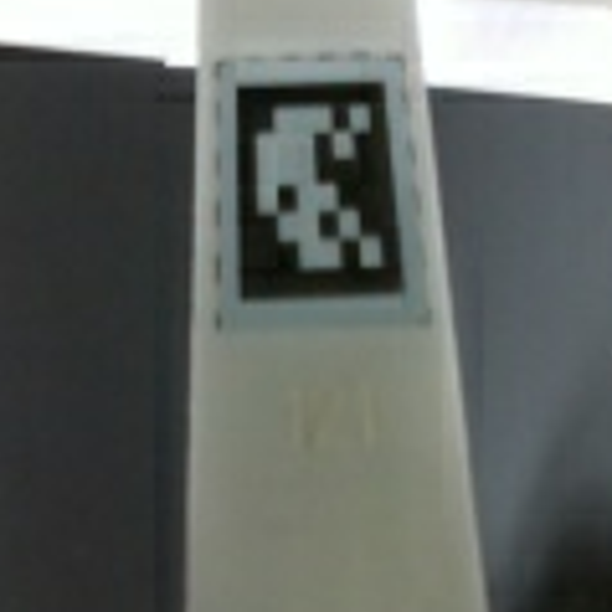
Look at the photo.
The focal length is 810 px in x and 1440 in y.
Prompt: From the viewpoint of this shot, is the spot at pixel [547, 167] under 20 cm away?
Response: nope

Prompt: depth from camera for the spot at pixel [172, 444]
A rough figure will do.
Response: 36 cm

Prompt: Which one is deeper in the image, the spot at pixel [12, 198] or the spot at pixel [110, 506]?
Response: the spot at pixel [110, 506]

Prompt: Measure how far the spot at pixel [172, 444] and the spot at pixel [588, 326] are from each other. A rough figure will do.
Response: 19 cm

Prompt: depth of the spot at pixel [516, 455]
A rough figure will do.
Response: 39 cm

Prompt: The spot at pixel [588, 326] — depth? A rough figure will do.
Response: 36 cm

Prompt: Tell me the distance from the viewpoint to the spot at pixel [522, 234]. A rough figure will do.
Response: 33 cm

